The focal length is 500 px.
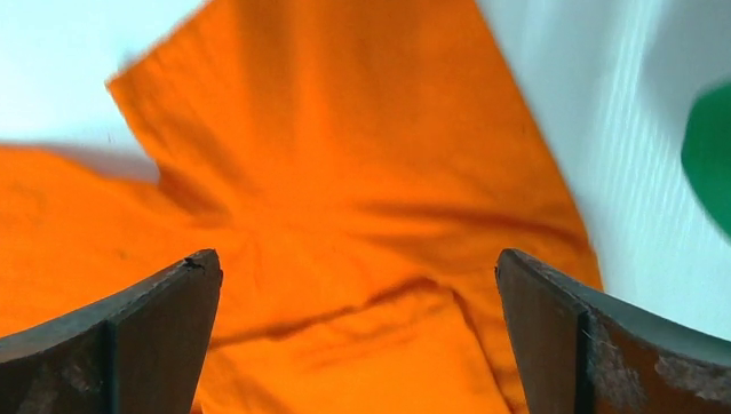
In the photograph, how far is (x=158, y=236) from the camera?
0.873ft

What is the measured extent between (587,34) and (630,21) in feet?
0.05

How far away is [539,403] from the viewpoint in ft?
0.39

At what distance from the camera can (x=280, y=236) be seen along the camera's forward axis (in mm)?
251

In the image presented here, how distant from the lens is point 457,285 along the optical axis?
9.63 inches

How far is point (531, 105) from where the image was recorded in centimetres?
20.5

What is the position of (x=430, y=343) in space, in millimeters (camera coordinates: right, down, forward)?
(34, 71, 259)

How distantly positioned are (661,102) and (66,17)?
26.2cm

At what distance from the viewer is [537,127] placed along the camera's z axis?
0.21 meters

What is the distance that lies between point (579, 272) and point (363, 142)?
0.12 m

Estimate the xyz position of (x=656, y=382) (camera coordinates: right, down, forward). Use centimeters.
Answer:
(4.1, 2.5, 7.0)

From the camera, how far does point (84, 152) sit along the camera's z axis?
25.4cm

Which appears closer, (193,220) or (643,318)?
(643,318)

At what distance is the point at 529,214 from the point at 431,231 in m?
0.04

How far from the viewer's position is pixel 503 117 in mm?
209

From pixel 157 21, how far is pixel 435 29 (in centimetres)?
12.3

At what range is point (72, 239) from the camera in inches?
10.96

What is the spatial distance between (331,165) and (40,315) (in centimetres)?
22.4

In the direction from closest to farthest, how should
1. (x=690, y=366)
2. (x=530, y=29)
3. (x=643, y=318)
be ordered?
1. (x=690, y=366)
2. (x=643, y=318)
3. (x=530, y=29)

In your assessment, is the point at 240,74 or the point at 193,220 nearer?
the point at 240,74

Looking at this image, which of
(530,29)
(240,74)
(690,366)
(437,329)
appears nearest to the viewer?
(690,366)

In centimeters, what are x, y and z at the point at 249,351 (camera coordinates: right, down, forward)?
(-6.7, 8.3, 28.5)
